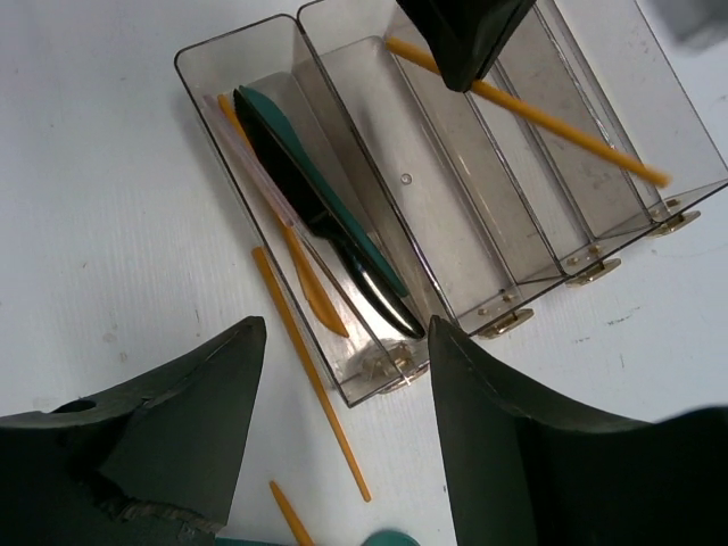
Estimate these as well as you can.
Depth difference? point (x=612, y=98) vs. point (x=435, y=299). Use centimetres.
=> Point (x=612, y=98) is 8.7 centimeters farther back.
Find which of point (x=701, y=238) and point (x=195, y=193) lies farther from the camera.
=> Point (x=701, y=238), by depth.
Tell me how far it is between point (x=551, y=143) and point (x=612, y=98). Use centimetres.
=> Straight line: 7.8 centimeters.
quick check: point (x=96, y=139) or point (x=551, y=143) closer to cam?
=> Pretty sure it's point (x=96, y=139).
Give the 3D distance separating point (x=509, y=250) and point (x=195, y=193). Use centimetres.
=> The distance is about 22.7 centimeters.
